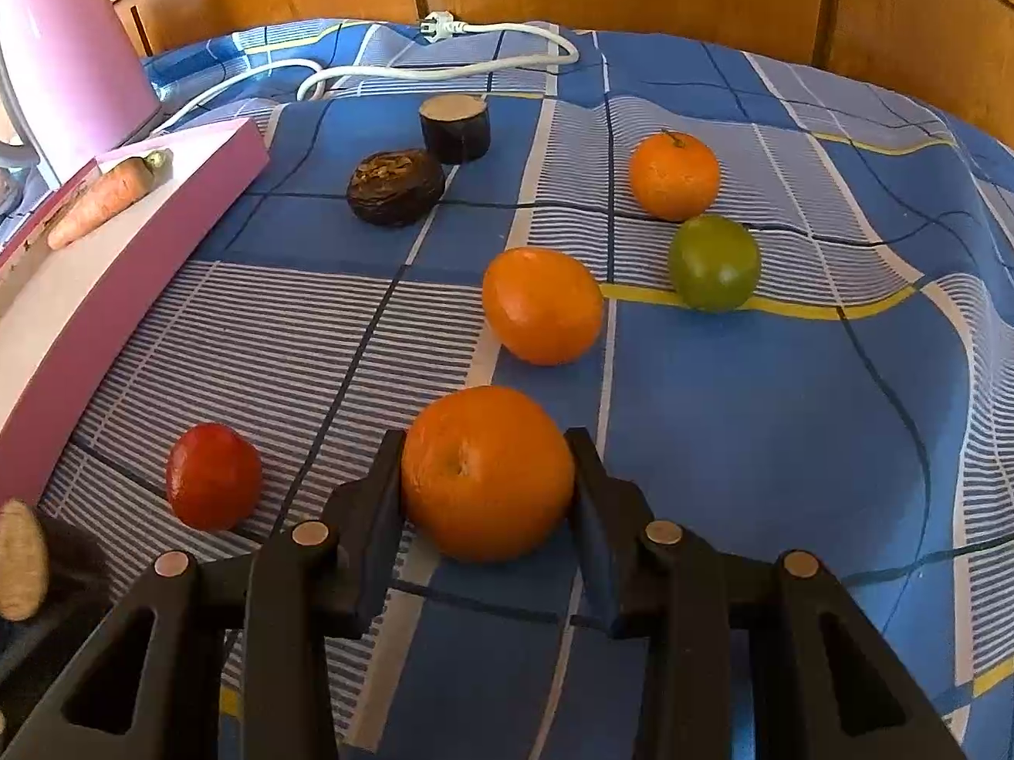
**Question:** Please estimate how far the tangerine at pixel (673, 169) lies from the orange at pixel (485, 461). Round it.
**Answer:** approx. 14 cm

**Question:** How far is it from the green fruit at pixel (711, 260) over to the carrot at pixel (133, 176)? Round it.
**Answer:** approx. 32 cm

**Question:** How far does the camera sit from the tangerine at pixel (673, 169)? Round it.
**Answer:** approx. 17 cm

